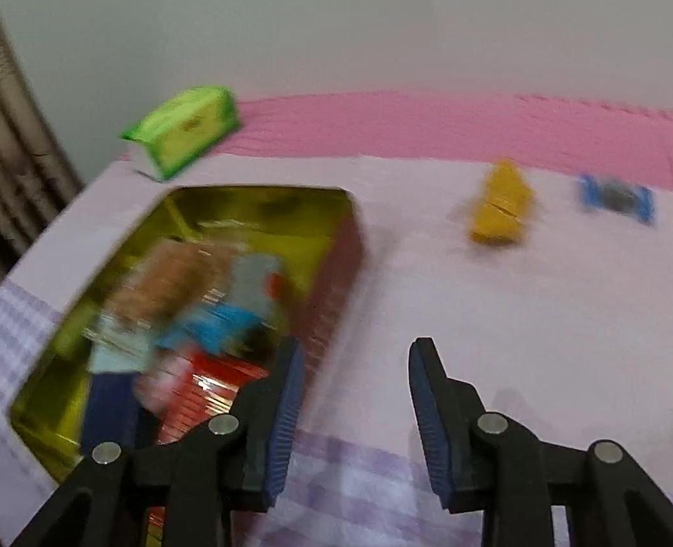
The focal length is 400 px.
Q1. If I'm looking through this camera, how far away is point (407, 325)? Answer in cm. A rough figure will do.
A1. Approximately 23 centimeters

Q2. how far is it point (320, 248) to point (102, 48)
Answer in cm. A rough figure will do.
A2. Approximately 65 centimeters

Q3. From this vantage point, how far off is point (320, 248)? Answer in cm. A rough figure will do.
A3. Approximately 29 centimeters

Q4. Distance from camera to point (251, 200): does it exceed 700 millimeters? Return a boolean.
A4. False

